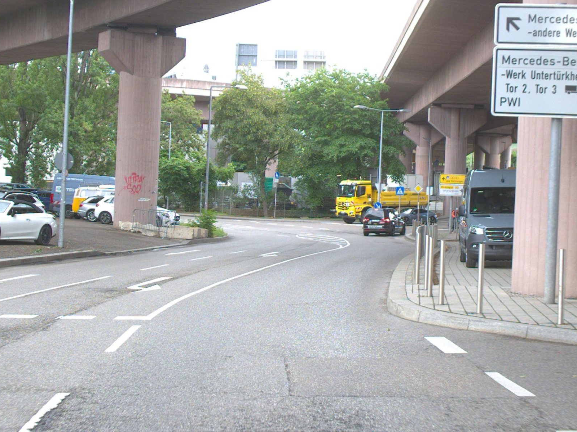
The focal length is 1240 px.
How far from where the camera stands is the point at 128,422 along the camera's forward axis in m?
8.80

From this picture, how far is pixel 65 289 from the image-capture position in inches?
905

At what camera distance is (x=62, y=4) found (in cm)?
6307

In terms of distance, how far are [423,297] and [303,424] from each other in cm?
1062

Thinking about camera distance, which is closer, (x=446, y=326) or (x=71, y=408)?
(x=71, y=408)

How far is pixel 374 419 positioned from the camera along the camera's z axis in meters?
9.03

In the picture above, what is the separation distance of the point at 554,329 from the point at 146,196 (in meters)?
43.6

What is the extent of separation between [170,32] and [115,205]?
10081 millimetres

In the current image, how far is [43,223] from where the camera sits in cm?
3918

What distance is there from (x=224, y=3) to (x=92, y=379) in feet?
134

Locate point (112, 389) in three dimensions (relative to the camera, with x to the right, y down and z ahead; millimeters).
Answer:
(-1474, 1443, 10315)

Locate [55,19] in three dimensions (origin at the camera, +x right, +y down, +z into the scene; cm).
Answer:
(-1213, -1014, 6402)

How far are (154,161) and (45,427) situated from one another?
161 ft

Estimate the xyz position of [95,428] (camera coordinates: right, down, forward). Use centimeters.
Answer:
(-135, 147, 859)

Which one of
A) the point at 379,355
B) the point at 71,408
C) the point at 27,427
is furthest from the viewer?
the point at 379,355

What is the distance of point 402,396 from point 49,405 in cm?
282

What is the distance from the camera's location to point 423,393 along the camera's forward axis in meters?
10.3

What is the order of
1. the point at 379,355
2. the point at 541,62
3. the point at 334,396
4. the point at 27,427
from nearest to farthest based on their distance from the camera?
1. the point at 27,427
2. the point at 334,396
3. the point at 379,355
4. the point at 541,62

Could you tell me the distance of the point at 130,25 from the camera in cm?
5680

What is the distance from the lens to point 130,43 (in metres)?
56.8

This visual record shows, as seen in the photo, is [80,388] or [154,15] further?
[154,15]

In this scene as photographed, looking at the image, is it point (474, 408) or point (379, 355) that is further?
point (379, 355)

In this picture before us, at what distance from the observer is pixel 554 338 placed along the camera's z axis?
46.9 feet
